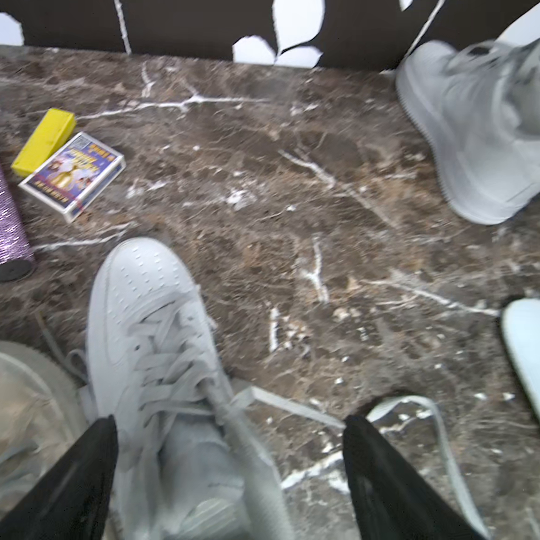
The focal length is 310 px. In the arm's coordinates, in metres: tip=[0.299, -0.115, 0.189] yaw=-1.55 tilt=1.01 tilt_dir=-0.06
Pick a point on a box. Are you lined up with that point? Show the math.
Box: pixel (85, 164)
Going straight down, the gripper lands at: (197, 442)
Error right in the picture ≈ -0.128 m
Error up in the picture ≈ 0.241 m
Picture right, in the arm's axes = (cos(yaw), sin(yaw)) = (cos(-1.55), sin(-1.55)) = (0.021, -1.000)
Picture up, in the arm's axes = (-sin(yaw), cos(yaw)) = (1.000, 0.021)
Move = error right * picture right + error up * picture up = -0.128 * (0.021, -1.000) + 0.241 * (1.000, 0.021) = (0.238, 0.133) m
Target = tip + move = (0.299, -0.115) + (0.238, 0.133) = (0.537, 0.018) m
Length of the move = sqrt(0.238^2 + 0.133^2) = 0.273 m
Lined up (within 0.02 m)? 0.273 >= 0.02, so no
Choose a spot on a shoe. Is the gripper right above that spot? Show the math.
Shoe: pixel (476, 101)
Going straight down, the gripper lands at: (197, 442)
Error right in the picture ≈ 0.297 m
Error up in the picture ≈ 0.309 m
Picture right, in the arm's axes = (cos(yaw), sin(yaw)) = (cos(-1.55), sin(-1.55)) = (0.021, -1.000)
Picture up, in the arm's axes = (-sin(yaw), cos(yaw)) = (1.000, 0.021)
Move = error right * picture right + error up * picture up = 0.297 * (0.021, -1.000) + 0.309 * (1.000, 0.021) = (0.315, -0.291) m
Target = tip + move = (0.299, -0.115) + (0.315, -0.291) = (0.614, -0.406) m
Length of the move = sqrt(0.315^2 + (-0.291)^2) = 0.429 m
Lined up (within 0.02 m)? 0.429 >= 0.02, so no
